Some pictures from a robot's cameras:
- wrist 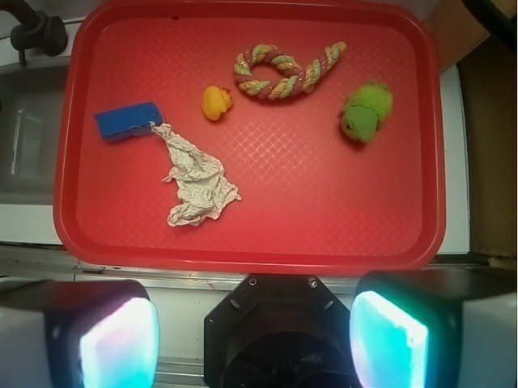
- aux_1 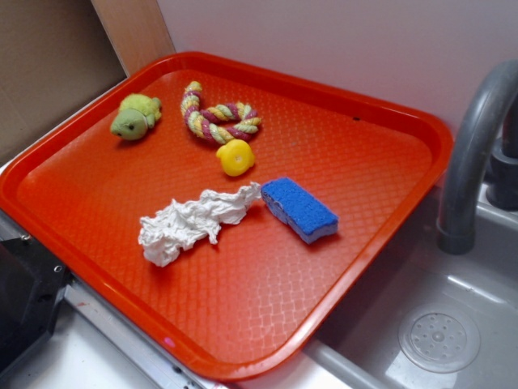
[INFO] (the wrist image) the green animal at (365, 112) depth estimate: 26 cm
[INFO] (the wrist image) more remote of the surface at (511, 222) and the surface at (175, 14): the surface at (175, 14)
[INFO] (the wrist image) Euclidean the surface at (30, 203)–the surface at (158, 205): 16 cm
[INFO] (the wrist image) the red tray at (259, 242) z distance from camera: 28 cm
